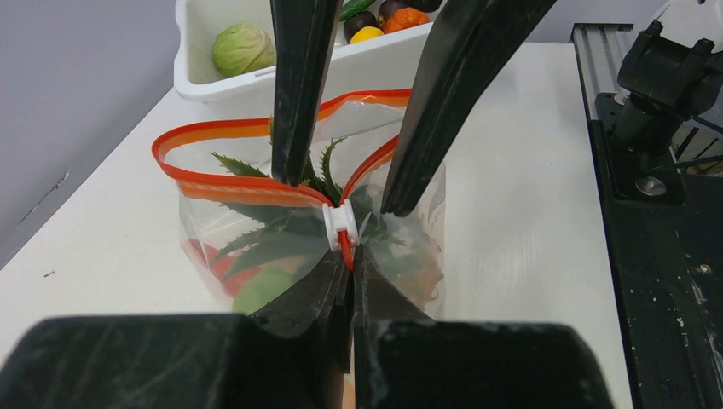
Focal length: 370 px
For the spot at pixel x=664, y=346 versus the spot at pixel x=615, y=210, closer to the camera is the spot at pixel x=664, y=346.
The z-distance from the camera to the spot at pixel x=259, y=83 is 396 mm.
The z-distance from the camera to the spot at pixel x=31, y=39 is 502 mm.
